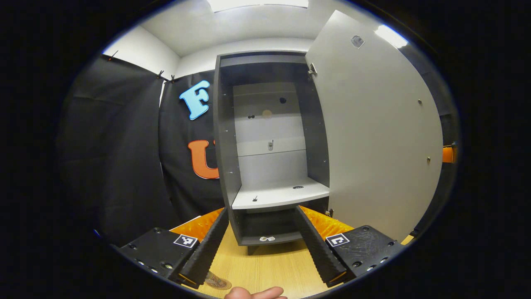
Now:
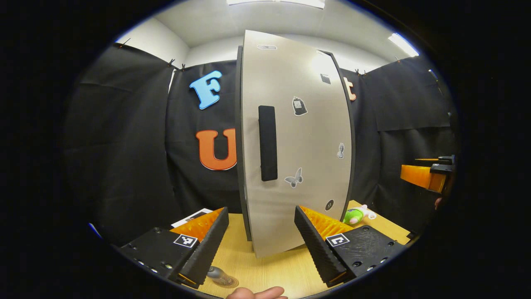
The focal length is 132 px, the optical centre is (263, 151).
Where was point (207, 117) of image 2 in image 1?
[197, 127]
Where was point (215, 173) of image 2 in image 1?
[208, 182]
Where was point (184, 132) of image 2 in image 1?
[176, 143]
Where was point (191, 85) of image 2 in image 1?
[181, 96]
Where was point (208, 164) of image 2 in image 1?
[201, 173]
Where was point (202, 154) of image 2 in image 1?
[195, 164]
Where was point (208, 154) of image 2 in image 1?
[201, 163]
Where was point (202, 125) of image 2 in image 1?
[193, 135]
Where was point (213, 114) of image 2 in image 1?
[203, 124]
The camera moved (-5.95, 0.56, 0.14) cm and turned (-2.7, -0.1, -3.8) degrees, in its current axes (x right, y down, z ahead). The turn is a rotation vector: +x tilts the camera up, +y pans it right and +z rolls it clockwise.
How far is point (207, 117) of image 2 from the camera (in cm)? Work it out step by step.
In image 1: (197, 127)
Lens distortion: too large to triangulate
Depth ≈ 81.5 cm
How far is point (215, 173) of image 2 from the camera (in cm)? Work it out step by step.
In image 1: (208, 182)
Lens distortion: too large to triangulate
Depth ≈ 79.4 cm
